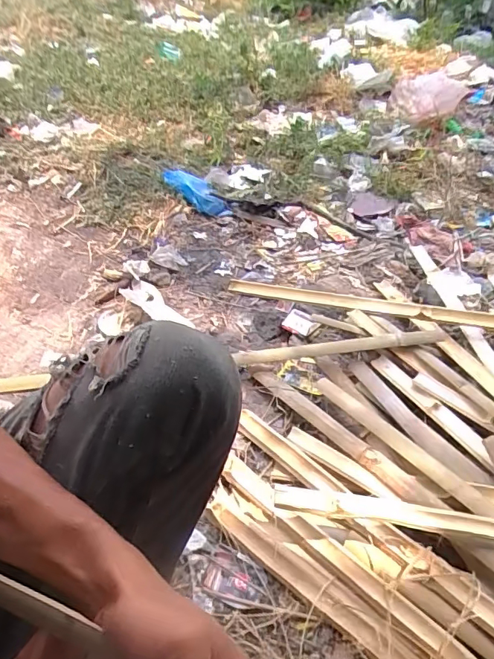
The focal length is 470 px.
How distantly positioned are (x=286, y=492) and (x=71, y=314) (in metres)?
0.65

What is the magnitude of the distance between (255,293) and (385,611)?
28.13 inches

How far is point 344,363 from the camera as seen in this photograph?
1.01 meters

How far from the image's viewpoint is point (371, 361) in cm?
98.7

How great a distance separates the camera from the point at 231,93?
5.870 feet

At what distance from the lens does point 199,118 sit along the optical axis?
1733 millimetres

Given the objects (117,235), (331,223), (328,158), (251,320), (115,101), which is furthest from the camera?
(115,101)

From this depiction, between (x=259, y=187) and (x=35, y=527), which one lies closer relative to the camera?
(x=35, y=527)

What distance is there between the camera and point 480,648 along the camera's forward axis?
0.61 m

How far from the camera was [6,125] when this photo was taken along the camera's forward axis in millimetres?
1593

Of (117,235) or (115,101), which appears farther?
(115,101)

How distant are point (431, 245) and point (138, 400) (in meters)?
1.20

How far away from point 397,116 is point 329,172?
547 millimetres

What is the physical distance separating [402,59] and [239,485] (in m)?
2.40

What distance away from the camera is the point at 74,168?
1.45 metres

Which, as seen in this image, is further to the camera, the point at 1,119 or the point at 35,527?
the point at 1,119

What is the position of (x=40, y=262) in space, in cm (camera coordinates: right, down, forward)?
(-50.7, -16.3, 115.2)

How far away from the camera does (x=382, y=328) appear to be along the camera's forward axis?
1.03 metres

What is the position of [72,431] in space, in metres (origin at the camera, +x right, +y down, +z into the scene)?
(-0.145, 0.085, 0.390)

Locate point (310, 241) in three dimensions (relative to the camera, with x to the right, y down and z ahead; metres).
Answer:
(0.180, -0.250, 1.328)

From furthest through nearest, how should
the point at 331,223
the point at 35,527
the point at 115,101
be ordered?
the point at 115,101 → the point at 331,223 → the point at 35,527

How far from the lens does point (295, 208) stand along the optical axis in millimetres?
1393

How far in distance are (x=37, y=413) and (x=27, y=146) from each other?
143.3 centimetres
